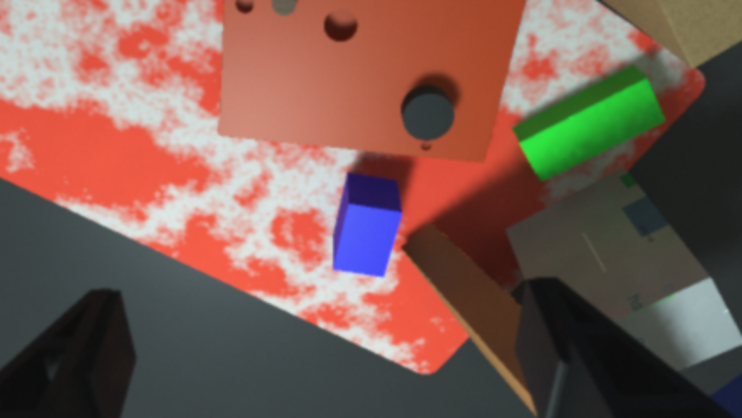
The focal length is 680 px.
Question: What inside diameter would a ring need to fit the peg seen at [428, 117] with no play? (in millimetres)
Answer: 35 millimeters

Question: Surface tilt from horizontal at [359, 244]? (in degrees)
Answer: 0 degrees

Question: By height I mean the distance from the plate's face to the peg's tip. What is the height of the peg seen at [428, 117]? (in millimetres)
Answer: 16 millimeters

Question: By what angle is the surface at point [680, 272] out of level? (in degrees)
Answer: 90 degrees

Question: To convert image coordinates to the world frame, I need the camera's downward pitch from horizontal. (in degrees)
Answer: 58 degrees

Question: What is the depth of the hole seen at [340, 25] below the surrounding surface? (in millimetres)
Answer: 14 millimeters

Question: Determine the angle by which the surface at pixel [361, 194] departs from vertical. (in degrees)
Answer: 0 degrees

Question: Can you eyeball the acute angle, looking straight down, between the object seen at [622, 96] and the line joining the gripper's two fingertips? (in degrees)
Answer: 31 degrees

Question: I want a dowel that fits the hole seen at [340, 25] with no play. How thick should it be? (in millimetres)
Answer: 23 millimeters

